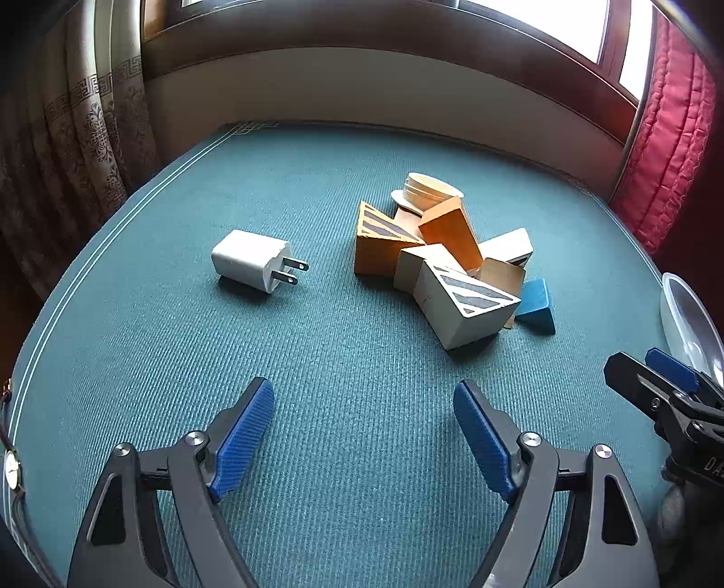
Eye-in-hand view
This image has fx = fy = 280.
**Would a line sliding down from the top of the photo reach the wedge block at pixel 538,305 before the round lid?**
no

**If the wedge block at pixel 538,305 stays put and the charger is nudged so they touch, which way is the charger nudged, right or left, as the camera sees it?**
right

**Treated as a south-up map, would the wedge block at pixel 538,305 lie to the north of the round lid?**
yes

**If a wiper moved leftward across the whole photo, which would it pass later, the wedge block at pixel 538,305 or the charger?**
the charger

